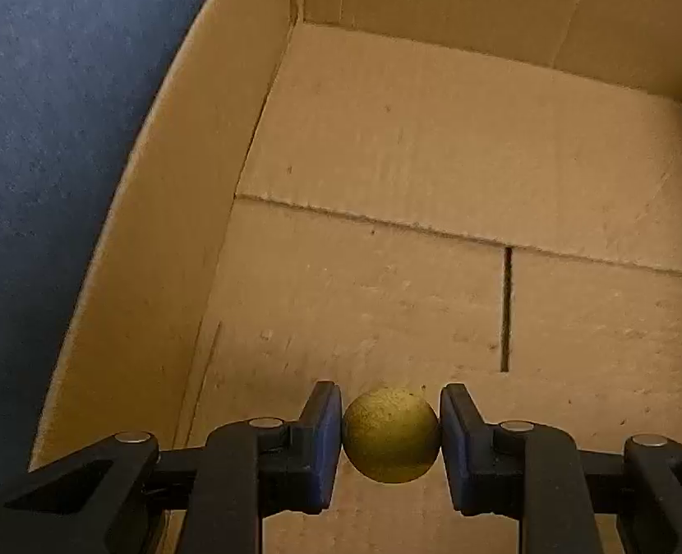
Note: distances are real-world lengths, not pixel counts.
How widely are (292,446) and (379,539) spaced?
0.144 m

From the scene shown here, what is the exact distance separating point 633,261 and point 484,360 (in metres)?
0.099

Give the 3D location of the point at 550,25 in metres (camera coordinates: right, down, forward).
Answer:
(0.119, -0.145, 0.316)

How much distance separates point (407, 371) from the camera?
26.0cm

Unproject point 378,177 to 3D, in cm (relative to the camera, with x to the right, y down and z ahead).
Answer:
(1.8, -4.9, 30.2)

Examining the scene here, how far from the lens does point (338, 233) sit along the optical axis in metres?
0.289

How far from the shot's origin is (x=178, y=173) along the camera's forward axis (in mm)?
215

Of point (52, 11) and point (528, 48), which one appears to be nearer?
point (52, 11)

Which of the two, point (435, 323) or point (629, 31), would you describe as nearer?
point (435, 323)

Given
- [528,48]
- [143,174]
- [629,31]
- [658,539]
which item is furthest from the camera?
[528,48]

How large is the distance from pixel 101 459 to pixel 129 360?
103 millimetres

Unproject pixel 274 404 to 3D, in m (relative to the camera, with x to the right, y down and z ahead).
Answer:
(-0.028, 0.053, 0.250)

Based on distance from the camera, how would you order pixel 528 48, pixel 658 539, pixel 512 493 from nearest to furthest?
pixel 658 539
pixel 512 493
pixel 528 48

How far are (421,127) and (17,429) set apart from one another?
9.58 inches

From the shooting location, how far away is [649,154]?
1.044ft

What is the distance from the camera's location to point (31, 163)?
0.617ft

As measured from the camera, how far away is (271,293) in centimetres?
27.4

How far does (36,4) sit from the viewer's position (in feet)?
0.634

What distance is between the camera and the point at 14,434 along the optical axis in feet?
0.601

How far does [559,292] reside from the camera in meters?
0.281

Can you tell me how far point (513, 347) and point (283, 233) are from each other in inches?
4.67

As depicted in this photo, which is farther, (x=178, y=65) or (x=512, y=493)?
(x=178, y=65)

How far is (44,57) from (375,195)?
168 mm
